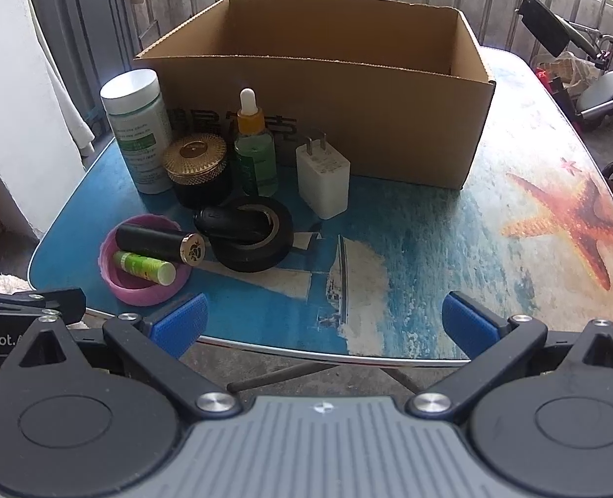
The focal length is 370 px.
> How far away does the white bottle located at <136, 128> sit from the point where this was shot?
(A) 135 mm (B) 265 mm (C) 519 mm (D) 69 mm
B
> What distance separates the gold-lidded black jar located at <197, 166> from the black tape roll located at <252, 247>?
(A) 24 mm (B) 44 mm (C) 151 mm (D) 81 mm
D
> The black tape roll located at <252, 247> closer than 160 mm to the lens?
(A) Yes (B) No
B
> Where along the depth axis is the open cardboard box located at <320, 103>, counting from the camera?
(A) 529 mm (B) 142 mm (C) 74 mm (D) 274 mm
D
> camera to the black tube located at <156, 244> distance pls
(A) 233 mm (B) 417 mm
A
> From this vantage point, how far off is the dropper bottle located at <255, 148>?
(A) 386 mm (B) 544 mm (C) 274 mm
C
> Please tell me the depth of the table located at <467, 259> as seen from the camera.
(A) 133 mm (B) 67 mm (C) 266 mm (D) 34 mm
C
> What's the distance between the white bottle located at <136, 128> and the white charger located at <322, 173>?
(A) 157 mm (B) 340 mm
A
